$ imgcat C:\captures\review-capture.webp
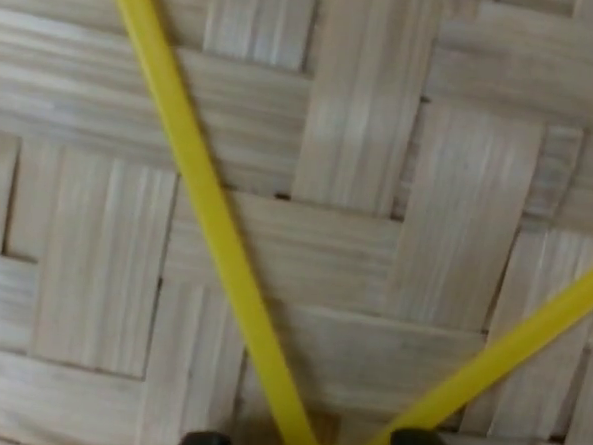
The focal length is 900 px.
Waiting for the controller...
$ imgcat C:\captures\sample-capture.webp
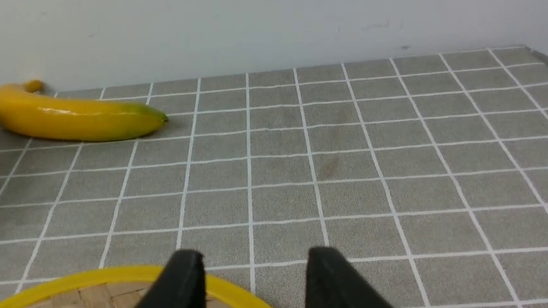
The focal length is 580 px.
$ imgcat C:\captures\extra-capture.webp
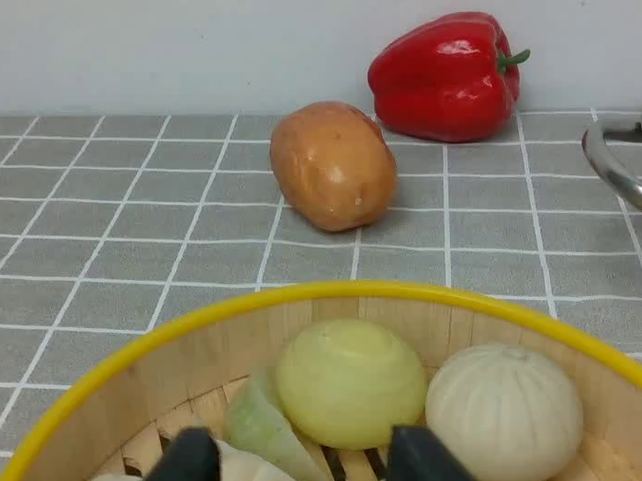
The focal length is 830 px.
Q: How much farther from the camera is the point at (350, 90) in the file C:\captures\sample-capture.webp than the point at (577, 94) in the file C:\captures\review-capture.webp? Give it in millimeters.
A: 431 mm.
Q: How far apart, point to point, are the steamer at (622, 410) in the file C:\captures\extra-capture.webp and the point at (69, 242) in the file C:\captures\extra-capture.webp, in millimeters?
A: About 274 mm.
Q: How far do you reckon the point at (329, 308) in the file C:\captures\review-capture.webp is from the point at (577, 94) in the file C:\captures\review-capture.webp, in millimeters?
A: About 40 mm.
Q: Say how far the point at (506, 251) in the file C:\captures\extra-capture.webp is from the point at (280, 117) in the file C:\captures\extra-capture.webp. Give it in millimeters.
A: About 190 mm.
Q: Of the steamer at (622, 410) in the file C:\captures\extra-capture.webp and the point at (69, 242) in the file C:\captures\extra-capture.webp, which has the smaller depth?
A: The steamer at (622, 410) in the file C:\captures\extra-capture.webp.
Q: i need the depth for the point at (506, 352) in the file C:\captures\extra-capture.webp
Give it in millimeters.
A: About 283 mm.
